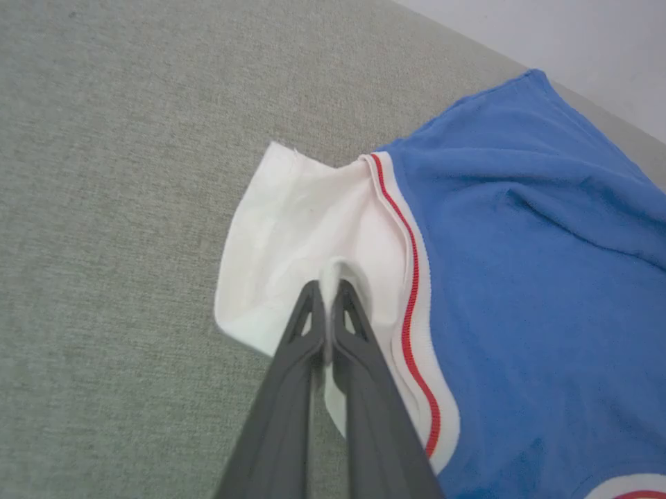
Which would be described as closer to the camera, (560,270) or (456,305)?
(456,305)

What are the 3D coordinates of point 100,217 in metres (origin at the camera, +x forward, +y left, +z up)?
(0.133, 0.091, 0.012)

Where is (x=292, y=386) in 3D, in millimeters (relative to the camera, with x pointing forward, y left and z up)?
(67, 8, -28)

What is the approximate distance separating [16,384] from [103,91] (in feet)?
0.416

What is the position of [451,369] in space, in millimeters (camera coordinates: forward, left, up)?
(152, -55, -55)

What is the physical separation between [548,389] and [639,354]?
89mm

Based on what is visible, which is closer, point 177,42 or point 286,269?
point 286,269

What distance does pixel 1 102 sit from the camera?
13.9 centimetres

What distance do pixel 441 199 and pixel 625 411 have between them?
0.159m

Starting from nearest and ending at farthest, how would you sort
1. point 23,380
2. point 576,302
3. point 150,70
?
point 23,380 → point 150,70 → point 576,302

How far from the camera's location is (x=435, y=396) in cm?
13.2

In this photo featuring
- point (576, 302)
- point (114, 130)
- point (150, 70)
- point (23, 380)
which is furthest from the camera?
point (576, 302)

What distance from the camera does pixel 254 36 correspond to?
21.2 cm

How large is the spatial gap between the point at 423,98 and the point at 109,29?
19.3cm

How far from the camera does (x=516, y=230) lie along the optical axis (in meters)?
0.209

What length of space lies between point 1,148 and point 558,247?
0.294m

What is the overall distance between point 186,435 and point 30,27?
20.2 centimetres

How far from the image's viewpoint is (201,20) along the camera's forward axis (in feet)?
0.665

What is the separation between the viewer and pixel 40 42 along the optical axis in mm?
159

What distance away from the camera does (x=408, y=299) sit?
0.498 ft

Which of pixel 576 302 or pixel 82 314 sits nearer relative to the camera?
pixel 82 314

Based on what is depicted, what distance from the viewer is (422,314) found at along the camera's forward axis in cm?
15.1

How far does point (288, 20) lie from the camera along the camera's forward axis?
0.774ft
